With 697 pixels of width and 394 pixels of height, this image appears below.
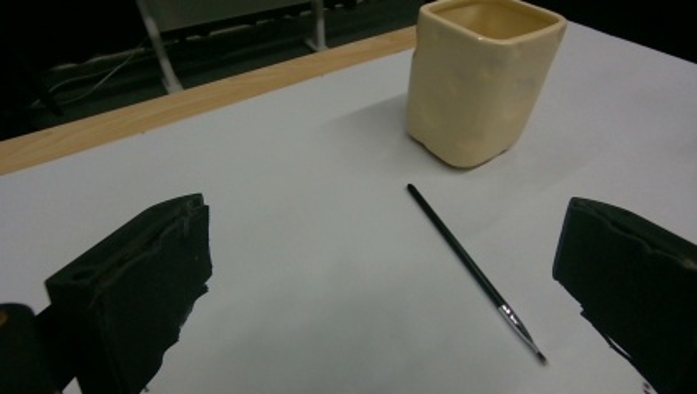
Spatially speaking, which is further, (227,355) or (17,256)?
(17,256)

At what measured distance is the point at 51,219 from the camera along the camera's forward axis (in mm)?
263

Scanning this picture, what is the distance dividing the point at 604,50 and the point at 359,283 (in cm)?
48.1

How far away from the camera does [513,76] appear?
9.38 inches

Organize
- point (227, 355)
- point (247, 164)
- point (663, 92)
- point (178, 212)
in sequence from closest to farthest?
point (178, 212) → point (227, 355) → point (247, 164) → point (663, 92)

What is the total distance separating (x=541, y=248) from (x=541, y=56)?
0.13 metres

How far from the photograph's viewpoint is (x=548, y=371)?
19.0 centimetres

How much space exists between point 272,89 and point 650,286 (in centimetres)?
42.6

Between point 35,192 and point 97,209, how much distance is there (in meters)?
0.06

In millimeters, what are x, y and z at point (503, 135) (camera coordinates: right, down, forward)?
(125, -50, 286)

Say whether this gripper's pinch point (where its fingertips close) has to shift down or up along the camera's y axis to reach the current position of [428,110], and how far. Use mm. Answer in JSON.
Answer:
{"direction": "up", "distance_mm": 78}

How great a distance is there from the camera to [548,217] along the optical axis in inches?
10.45

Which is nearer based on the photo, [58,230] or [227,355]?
[227,355]

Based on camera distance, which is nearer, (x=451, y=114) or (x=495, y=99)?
(x=495, y=99)

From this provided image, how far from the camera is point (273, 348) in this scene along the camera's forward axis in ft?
0.65

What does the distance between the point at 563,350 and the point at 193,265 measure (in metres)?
0.21

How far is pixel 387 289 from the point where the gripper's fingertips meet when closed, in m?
0.12

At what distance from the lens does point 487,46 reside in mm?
222

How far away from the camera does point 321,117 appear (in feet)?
1.17

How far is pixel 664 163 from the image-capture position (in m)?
0.31

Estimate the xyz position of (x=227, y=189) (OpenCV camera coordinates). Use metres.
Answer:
(-0.097, -0.006, 0.286)

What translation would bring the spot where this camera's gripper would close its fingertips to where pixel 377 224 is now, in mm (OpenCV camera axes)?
(11, 12, 147)

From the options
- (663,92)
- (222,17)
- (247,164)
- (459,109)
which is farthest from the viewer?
(222,17)

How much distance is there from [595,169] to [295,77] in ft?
1.13

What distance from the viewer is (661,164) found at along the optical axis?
308mm

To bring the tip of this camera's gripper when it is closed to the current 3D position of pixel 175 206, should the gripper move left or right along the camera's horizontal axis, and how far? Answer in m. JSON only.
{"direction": "left", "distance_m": 0.048}

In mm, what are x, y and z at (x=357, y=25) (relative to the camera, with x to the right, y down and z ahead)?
(53, -1023, 2112)
